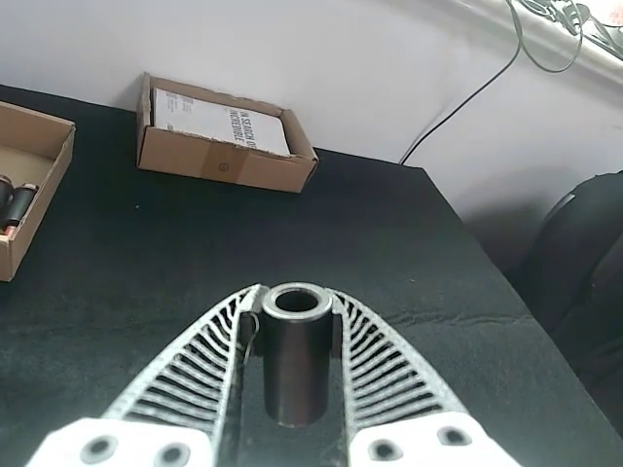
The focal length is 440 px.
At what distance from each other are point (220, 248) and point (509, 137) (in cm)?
53.8

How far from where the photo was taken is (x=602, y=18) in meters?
0.623

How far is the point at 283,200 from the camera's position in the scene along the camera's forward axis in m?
0.523

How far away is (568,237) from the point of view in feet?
2.212

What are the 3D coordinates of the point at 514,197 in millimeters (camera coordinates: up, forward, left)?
(57, 836, -390)

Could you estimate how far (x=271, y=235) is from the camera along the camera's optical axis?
0.465 metres

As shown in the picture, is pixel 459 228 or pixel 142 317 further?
pixel 459 228

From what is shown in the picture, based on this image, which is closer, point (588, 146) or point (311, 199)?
point (311, 199)

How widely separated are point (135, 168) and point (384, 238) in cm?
29.6

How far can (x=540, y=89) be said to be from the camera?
66.4 cm

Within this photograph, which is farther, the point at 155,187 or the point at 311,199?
the point at 311,199

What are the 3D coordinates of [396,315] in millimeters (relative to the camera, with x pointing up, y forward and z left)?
(-89, 448, -90)

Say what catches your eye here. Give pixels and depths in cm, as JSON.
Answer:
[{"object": "sleeve", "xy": [295, 360], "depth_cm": 12.2}]

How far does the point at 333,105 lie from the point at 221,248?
0.278m

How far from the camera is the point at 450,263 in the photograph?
565 mm

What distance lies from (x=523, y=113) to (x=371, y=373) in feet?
2.327

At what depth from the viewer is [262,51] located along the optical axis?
514 mm

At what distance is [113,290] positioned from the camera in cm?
34.1
